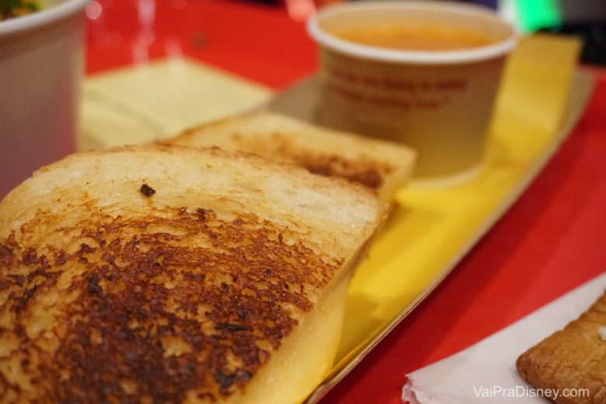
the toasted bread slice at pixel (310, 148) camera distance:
14.6in
